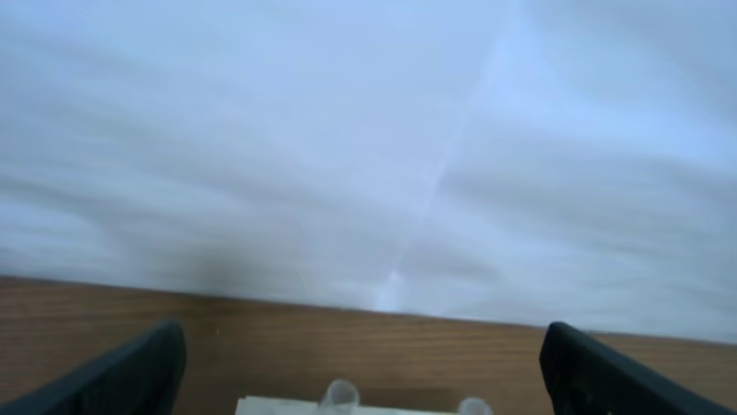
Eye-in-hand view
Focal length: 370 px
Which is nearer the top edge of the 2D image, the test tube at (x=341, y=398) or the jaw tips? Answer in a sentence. The jaw tips are closer to the top edge than the test tube at (x=341, y=398).
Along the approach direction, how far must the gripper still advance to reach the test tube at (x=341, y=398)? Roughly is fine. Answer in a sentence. Along the gripper's pointing direction, the test tube at (x=341, y=398) lies ahead of the fingertips by 3 inches.
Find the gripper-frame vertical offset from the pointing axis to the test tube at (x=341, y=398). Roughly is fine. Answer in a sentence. For the arm to point straight at the test tube at (x=341, y=398), its up/down shift in the gripper's own frame is 5 inches down.
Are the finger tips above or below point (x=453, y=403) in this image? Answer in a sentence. The finger tips appear above point (x=453, y=403) in the image.
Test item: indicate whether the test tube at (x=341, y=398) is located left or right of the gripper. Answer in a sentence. The test tube at (x=341, y=398) is positioned to the gripper's left.
